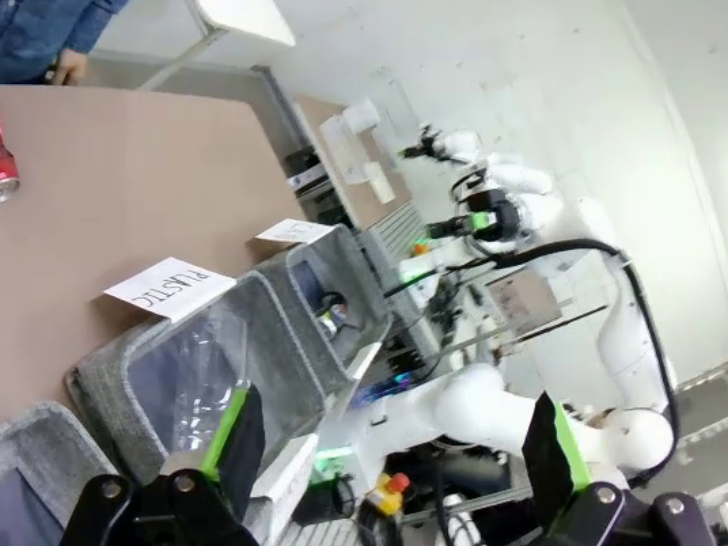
(1) Estimate the real-world distance between the point at column 266, row 156 and the point at column 204, row 190. No need to be exact.
Solution: Roughly 285 millimetres.
(2) Estimate the real-world distance between the point at column 485, row 118 and the point at column 177, row 419. No need to be exact.
Solution: Roughly 3161 millimetres.
(3) Estimate the real-world distance between the point at column 333, row 27 and the point at column 442, row 522. No need to be exact.
Solution: Roughly 3300 millimetres.
(4) Does the point at column 442, row 522 appear deeper in the image than the point at column 333, row 27?
Solution: No.
(5) How far is the point at column 266, row 156 from me, looking through this camera? No need to be exact.
Solution: Roughly 1016 millimetres.
(6) From where this photo was taken, how far away is the point at column 632, row 219? No need to be exact.
Solution: Roughly 3062 millimetres.
